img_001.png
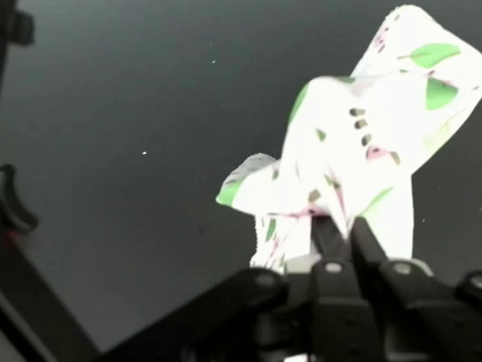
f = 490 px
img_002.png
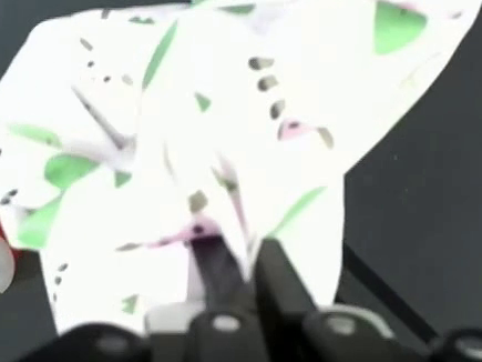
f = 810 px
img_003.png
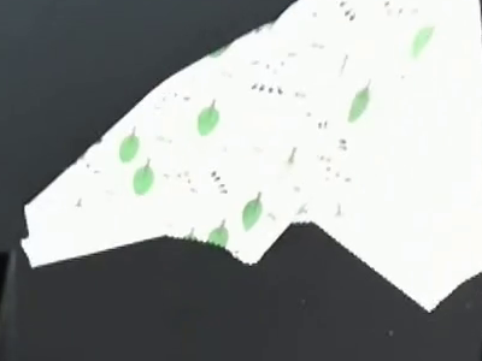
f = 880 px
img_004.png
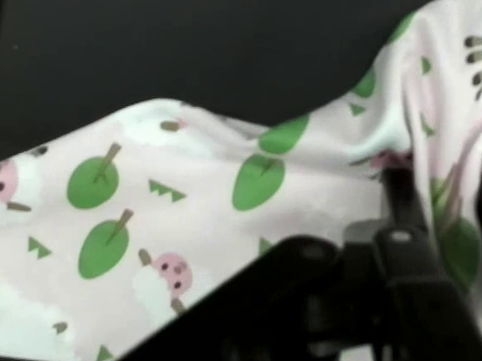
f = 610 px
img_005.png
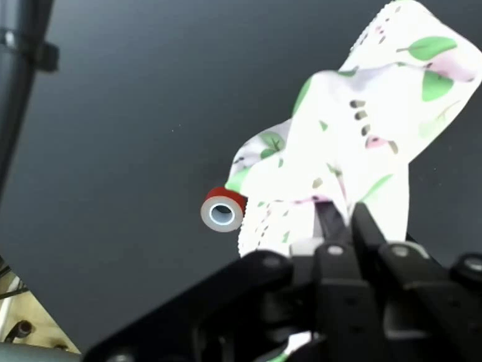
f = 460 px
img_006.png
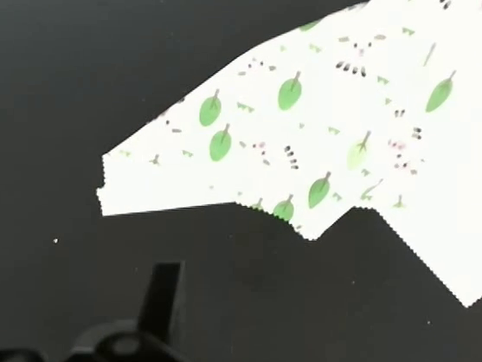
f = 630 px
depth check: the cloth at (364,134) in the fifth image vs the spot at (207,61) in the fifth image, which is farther the spot at (207,61) in the fifth image
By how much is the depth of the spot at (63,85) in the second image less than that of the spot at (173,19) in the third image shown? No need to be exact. 0.29 meters
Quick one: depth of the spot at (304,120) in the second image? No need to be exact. ~0.18 meters
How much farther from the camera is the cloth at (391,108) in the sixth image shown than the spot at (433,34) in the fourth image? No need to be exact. 0.20 meters
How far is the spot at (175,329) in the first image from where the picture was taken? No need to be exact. ~0.10 meters
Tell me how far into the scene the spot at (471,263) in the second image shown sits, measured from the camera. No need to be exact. ~0.53 meters
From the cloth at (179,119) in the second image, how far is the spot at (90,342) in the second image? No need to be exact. ~0.07 meters
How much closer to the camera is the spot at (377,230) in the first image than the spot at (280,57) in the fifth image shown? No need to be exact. 0.30 meters
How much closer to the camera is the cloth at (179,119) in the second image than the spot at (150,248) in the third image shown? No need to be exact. 0.34 meters
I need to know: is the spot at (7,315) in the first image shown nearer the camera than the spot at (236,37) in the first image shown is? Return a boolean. true
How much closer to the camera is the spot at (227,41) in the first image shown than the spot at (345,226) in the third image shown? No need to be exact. 0.14 meters
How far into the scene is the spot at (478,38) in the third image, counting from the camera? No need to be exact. ~0.49 meters
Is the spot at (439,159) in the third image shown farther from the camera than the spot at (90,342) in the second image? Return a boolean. true
